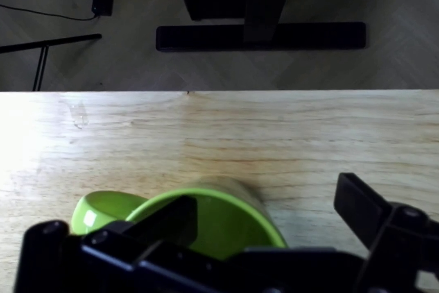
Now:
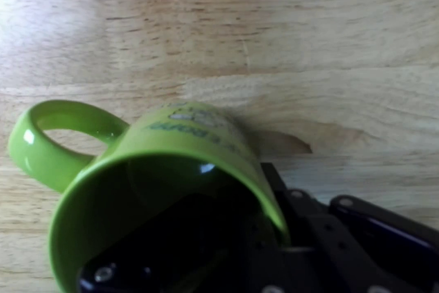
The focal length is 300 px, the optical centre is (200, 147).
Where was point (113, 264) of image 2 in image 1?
on the gripper
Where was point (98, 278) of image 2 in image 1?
on the gripper
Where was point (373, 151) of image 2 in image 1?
out of view
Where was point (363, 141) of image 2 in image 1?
out of view
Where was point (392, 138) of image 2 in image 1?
out of view
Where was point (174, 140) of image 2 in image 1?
moved
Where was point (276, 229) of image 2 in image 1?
on the gripper
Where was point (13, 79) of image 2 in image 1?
out of view
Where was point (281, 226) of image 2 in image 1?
on the gripper
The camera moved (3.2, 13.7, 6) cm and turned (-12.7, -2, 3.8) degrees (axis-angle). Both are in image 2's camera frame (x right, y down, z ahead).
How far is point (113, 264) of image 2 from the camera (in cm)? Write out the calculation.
Same point in image 1: it moves with the camera, so can't triangulate
Depth ≈ 8.8 cm
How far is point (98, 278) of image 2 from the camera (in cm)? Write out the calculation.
Same point in image 1: it moves with the camera, so can't triangulate
Depth ≈ 8.2 cm
